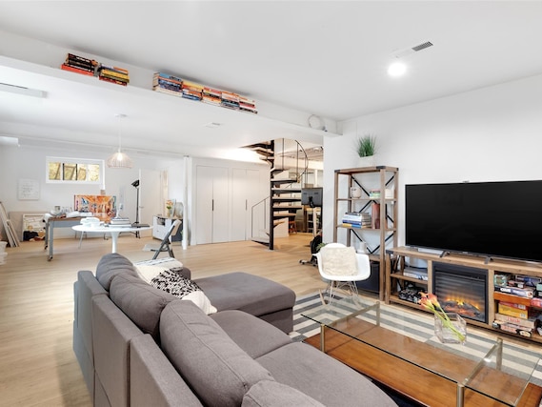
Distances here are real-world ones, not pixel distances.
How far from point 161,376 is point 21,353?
2.28m

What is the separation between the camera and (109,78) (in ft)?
9.22

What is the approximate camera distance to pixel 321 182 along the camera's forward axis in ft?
36.6

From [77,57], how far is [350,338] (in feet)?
10.6

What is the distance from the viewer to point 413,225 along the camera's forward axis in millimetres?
3577

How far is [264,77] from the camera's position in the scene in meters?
3.25

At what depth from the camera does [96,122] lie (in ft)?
16.9

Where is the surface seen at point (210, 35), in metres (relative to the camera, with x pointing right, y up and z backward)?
(-0.48, 1.35, -2.43)

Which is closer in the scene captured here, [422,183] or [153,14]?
[153,14]

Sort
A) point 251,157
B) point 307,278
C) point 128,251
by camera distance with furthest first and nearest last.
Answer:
point 251,157 > point 128,251 > point 307,278

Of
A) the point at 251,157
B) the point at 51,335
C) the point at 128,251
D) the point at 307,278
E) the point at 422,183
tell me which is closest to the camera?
the point at 51,335

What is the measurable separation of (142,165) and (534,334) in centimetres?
939

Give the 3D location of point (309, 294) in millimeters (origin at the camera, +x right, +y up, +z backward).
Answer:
(500, -1175, -3870)

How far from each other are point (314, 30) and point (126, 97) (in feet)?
8.46

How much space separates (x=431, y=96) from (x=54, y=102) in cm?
491

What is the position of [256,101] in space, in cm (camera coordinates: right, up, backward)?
(-18, 134, -394)

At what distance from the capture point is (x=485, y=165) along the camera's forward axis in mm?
3320

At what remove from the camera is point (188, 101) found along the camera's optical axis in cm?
327

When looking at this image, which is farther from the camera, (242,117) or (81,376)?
(242,117)

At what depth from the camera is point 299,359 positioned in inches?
59.5

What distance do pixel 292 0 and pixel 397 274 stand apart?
3.09 m

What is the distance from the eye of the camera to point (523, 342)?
262cm

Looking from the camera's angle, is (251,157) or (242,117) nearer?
(242,117)
